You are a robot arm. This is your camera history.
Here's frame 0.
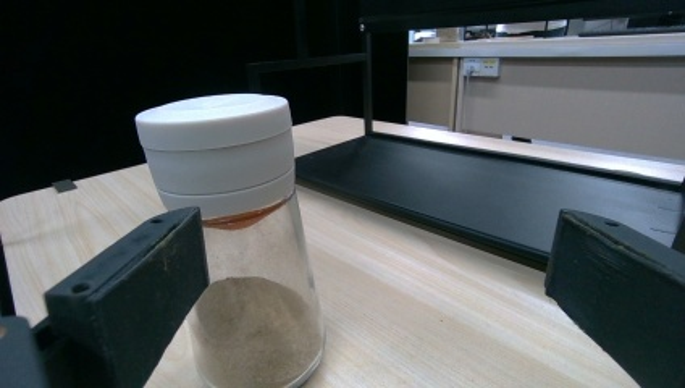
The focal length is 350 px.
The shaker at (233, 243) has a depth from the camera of 12.3 centimeters.
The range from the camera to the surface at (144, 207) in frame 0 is 35.4 centimeters.
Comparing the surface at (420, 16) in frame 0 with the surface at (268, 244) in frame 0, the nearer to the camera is the surface at (268, 244) in frame 0.
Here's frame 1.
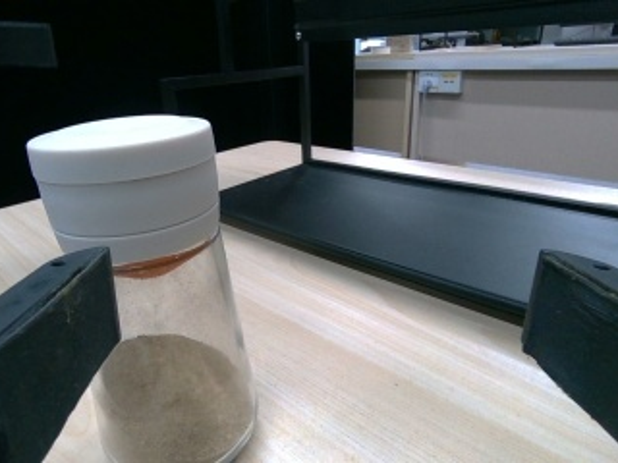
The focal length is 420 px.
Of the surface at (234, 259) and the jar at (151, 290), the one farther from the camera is the surface at (234, 259).
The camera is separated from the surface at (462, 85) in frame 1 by 161.1 centimeters.
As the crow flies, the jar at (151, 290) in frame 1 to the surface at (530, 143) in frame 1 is 166.6 centimeters.
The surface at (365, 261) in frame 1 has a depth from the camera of 30.8 centimeters.
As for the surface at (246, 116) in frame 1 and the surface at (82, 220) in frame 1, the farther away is the surface at (246, 116) in frame 1.
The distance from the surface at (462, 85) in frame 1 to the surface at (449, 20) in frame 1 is 134.7 centimeters.
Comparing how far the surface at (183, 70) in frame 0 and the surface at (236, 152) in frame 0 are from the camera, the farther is the surface at (183, 70) in frame 0.
